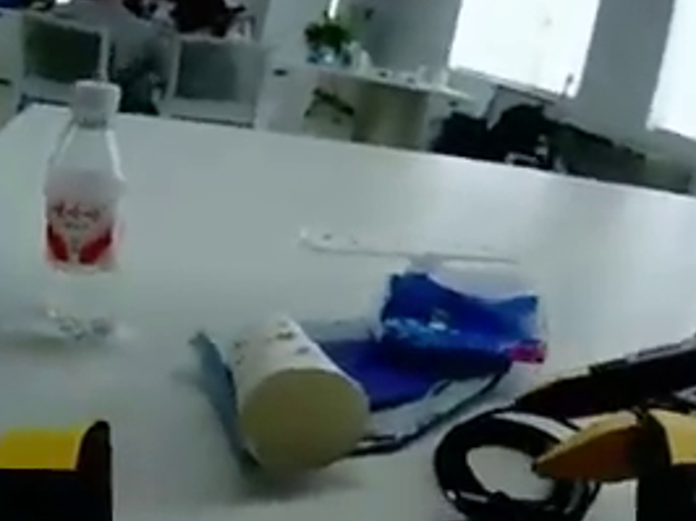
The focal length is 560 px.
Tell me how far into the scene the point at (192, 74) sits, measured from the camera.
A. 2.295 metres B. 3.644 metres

A

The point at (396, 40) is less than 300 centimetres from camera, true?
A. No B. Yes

A

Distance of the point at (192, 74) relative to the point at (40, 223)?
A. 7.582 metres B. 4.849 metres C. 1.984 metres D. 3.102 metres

C

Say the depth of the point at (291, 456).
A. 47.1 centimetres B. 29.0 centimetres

B

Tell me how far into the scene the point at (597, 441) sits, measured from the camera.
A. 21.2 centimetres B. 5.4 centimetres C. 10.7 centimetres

A

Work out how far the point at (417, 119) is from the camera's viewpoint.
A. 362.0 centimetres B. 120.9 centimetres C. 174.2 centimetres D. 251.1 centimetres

A

